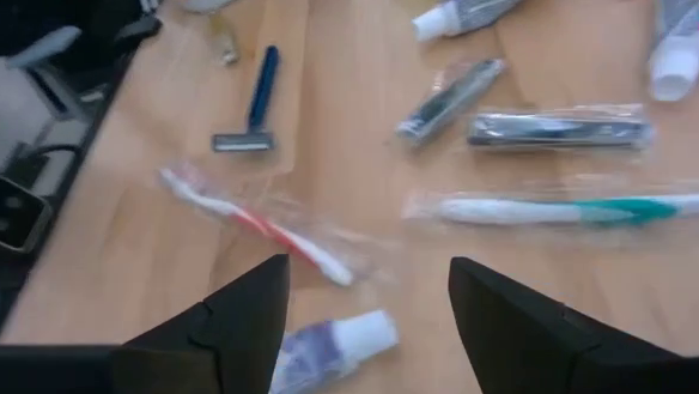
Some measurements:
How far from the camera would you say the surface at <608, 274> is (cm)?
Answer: About 16 cm
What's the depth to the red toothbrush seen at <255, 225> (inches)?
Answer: About 9 in
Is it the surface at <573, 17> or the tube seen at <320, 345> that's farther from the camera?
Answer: The surface at <573, 17>
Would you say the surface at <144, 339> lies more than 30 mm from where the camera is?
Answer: Yes
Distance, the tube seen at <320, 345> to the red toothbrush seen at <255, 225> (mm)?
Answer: About 87 mm
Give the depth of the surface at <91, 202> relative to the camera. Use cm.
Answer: About 28 cm
